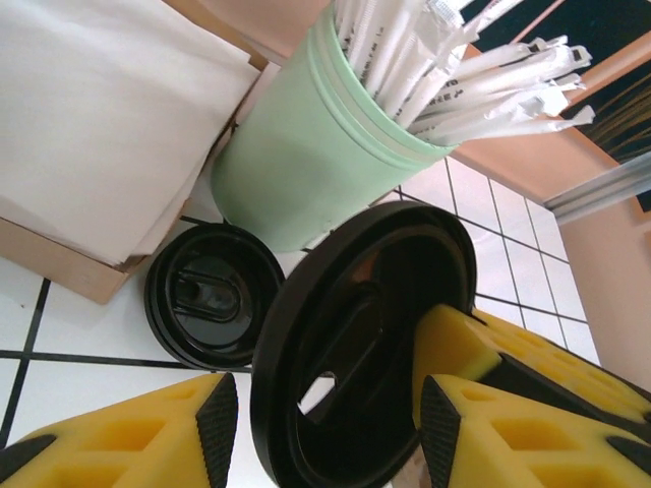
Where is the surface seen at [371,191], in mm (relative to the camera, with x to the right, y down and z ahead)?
(30, -34, 254)

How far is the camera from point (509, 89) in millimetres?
221

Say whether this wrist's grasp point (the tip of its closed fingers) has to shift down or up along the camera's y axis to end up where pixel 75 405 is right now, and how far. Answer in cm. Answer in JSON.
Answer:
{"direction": "down", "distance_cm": 4.8}

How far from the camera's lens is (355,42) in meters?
0.181

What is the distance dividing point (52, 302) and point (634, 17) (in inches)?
22.81

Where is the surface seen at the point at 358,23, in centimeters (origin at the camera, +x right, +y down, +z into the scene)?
(1.5, -9.8, 17.6)

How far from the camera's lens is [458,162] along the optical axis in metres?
0.558

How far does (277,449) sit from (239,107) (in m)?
0.254

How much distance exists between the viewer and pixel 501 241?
1.801 feet

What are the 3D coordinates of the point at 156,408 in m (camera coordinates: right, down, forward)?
(-0.031, 0.030, 0.074)

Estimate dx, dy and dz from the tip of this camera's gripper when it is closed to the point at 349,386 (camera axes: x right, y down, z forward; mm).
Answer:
(8, 15, 47)

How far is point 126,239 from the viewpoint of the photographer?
200mm

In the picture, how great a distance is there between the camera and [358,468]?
0.126 m

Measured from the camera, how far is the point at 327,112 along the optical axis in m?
0.208

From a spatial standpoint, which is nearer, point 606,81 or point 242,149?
point 242,149

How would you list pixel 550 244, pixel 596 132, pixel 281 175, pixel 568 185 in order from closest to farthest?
pixel 281 175
pixel 596 132
pixel 550 244
pixel 568 185

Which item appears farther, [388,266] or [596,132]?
[596,132]

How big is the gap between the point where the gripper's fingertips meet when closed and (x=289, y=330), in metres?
0.018

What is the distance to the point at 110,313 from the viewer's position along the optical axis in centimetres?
23.3

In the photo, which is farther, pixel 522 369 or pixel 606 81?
pixel 606 81

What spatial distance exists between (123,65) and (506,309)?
0.465 meters

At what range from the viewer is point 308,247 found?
1.115ft

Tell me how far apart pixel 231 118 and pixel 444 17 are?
18.1 cm

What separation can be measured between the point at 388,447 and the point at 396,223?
79 mm

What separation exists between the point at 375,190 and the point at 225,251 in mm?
104

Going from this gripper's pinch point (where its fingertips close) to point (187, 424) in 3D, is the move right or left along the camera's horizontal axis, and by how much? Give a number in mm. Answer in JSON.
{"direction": "left", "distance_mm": 25}

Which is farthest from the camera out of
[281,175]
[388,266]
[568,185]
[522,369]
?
[568,185]
